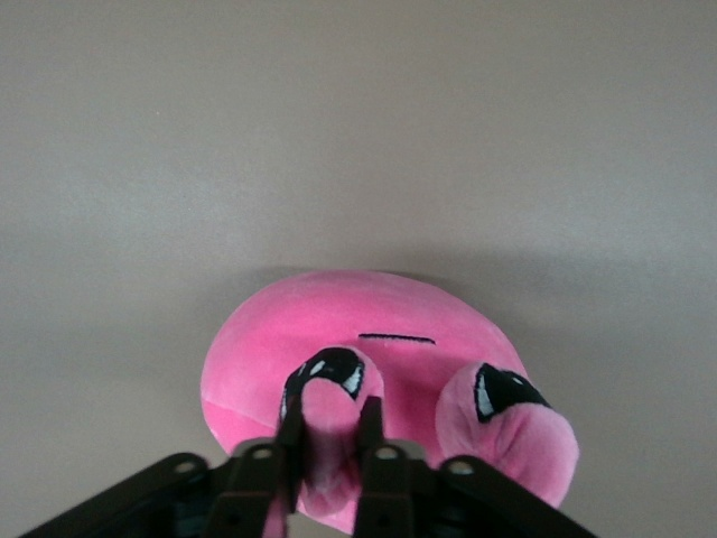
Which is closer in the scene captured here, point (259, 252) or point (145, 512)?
point (145, 512)

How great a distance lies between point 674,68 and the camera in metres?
0.312

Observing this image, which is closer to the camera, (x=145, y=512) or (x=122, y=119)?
(x=145, y=512)

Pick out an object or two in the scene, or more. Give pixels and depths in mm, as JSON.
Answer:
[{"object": "toy", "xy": [335, 326], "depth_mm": 201}]

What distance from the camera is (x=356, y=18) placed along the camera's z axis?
0.300 metres

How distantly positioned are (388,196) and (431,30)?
0.120 m

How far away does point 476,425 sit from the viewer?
147 millimetres

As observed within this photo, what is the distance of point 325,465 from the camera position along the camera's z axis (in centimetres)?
13.6

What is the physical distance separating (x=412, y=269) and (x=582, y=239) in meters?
0.128

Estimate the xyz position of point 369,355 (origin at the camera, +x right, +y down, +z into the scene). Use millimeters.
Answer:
(3, 36, 189)

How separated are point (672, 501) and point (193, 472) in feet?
1.286

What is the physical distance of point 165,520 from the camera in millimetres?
104

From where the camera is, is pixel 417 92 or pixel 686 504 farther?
pixel 686 504

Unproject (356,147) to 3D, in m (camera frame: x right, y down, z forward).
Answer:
(-0.004, -0.090, 0.307)

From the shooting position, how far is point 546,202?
0.316m

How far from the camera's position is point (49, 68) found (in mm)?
294

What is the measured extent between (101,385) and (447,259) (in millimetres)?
269

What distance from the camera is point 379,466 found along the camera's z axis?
0.112 m
